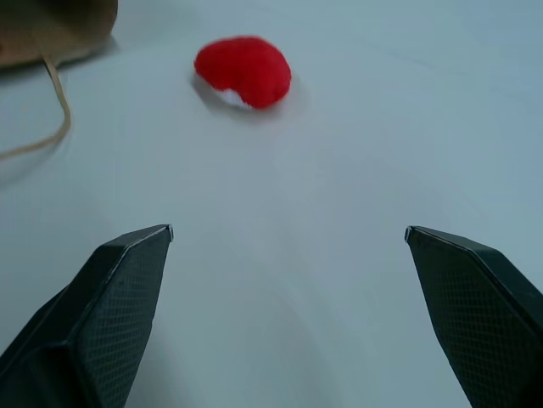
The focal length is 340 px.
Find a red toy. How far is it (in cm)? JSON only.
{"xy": [243, 70], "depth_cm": 21.3}
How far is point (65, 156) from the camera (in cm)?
18.1
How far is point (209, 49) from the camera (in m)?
0.22
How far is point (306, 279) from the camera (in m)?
0.16
